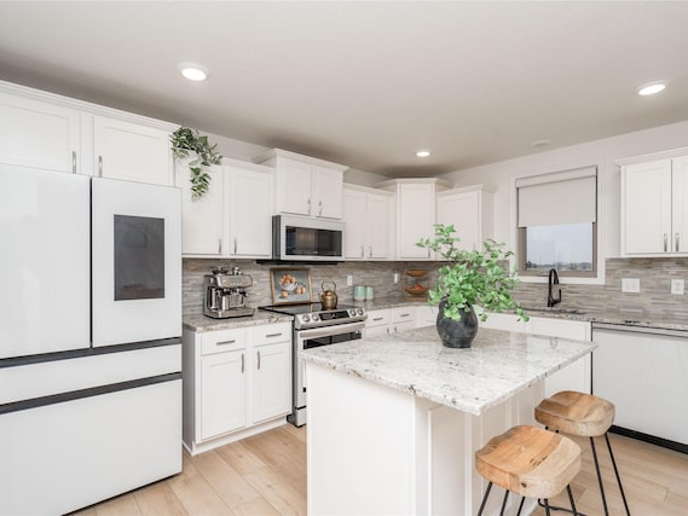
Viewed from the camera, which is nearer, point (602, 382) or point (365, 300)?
point (602, 382)

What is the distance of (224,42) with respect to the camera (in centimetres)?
195

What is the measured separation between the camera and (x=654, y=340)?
2726mm

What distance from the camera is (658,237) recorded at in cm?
293

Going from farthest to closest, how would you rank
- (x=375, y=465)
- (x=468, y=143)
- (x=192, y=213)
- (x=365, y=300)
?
(x=365, y=300) → (x=468, y=143) → (x=192, y=213) → (x=375, y=465)

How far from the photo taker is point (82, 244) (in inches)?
81.2

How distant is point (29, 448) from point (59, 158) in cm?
159

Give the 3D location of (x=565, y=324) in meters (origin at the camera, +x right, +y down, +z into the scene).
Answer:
(1.85, 0.56, 3.15)

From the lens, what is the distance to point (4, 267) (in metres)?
1.86

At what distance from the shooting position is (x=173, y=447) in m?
2.37

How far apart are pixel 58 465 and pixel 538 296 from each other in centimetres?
412

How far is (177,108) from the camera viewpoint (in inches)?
110

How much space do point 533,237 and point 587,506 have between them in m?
2.64

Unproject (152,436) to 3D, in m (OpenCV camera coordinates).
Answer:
(-1.15, 1.08, 2.28)

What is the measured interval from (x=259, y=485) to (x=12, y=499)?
4.01 feet

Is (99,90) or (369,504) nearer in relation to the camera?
(369,504)

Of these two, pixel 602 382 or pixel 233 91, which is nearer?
pixel 233 91

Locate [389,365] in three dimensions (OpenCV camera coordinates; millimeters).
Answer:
(190, 446, 1565)

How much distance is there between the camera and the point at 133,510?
209 centimetres

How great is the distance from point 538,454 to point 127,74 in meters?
2.84

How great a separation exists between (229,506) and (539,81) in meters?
3.13

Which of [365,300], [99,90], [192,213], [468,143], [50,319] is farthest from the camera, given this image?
[365,300]

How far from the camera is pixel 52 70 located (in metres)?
2.23
